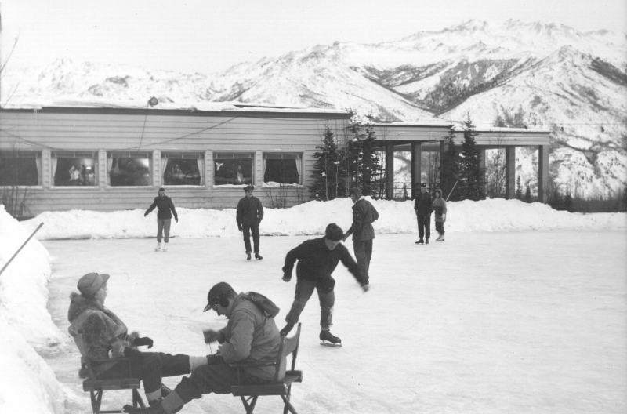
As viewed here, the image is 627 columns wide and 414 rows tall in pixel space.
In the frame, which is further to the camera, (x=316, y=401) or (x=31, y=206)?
(x=31, y=206)

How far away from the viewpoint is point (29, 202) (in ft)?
79.6

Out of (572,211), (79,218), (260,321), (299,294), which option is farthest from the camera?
(572,211)

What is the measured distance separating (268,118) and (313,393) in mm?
21813

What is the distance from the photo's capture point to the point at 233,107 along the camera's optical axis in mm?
26547

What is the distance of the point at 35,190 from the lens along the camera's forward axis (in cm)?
2447

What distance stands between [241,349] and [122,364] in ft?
2.92

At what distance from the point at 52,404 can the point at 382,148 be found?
34.0m

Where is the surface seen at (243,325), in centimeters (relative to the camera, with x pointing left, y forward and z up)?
(47, 441, -79)

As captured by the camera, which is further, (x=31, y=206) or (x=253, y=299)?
(x=31, y=206)

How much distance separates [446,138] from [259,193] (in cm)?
975

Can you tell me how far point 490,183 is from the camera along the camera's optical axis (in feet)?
143

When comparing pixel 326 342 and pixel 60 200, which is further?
pixel 60 200

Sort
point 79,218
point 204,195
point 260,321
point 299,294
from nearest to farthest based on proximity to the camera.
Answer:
1. point 260,321
2. point 299,294
3. point 79,218
4. point 204,195

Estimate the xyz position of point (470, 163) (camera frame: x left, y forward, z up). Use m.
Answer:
(-7.28, 30.41, 2.02)

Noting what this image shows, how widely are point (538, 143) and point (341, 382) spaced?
95.1 feet

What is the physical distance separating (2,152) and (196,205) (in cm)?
727

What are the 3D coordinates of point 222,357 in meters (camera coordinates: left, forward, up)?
(0.64, 4.62, -1.06)

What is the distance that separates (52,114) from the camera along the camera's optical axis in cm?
2484

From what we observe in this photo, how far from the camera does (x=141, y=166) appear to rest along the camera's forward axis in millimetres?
25828

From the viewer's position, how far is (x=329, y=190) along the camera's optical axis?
26.4 metres

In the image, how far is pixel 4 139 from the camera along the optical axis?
79.9 feet

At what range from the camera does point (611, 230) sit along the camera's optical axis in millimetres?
25328
